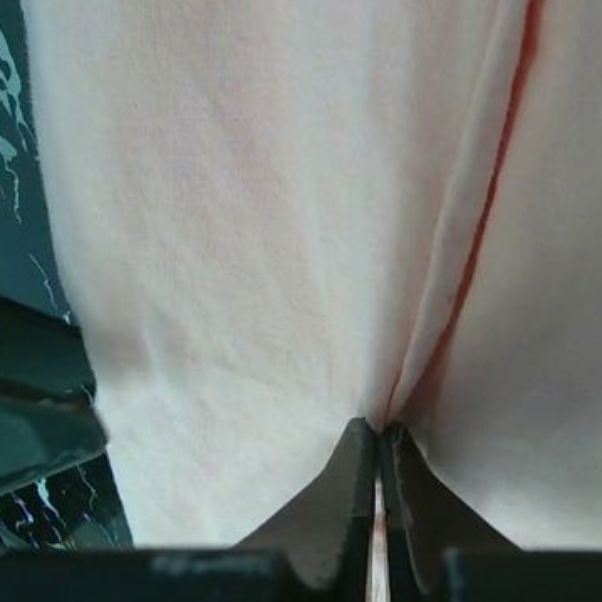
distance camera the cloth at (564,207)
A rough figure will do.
10 centimeters
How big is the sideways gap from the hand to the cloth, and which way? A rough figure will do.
right: 3 centimeters
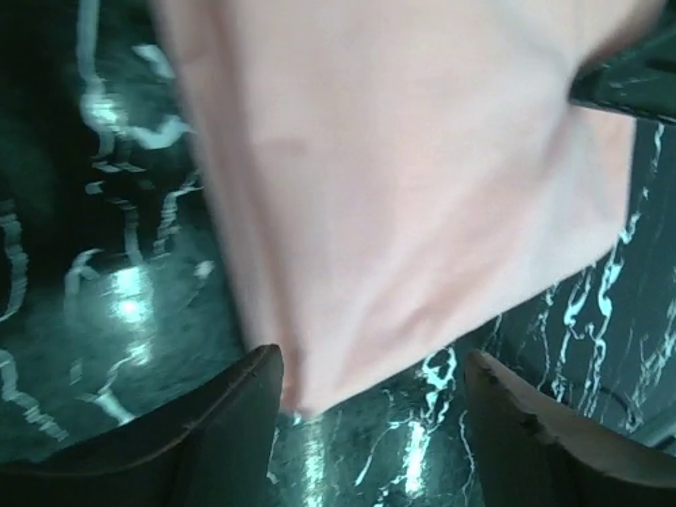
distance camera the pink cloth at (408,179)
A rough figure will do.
21 centimeters
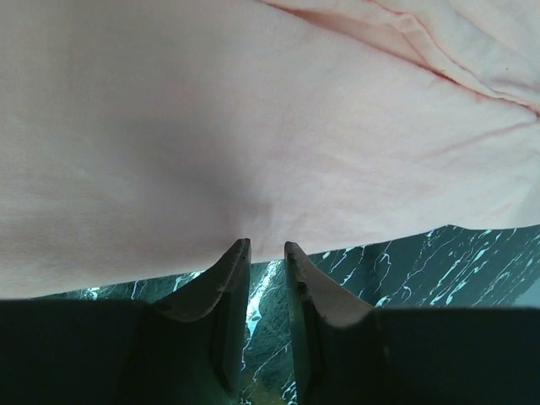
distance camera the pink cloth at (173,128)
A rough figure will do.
12 centimeters
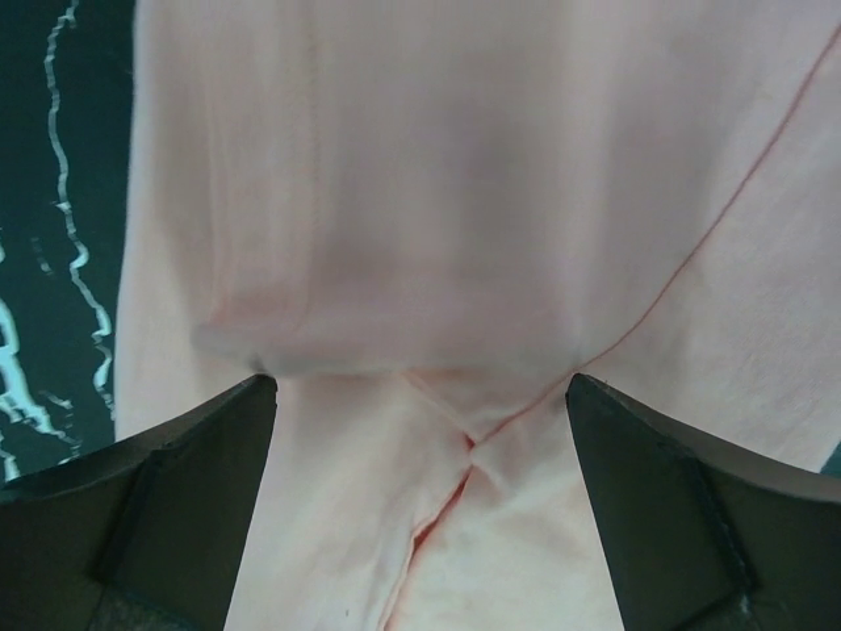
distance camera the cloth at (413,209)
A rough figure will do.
15 centimeters
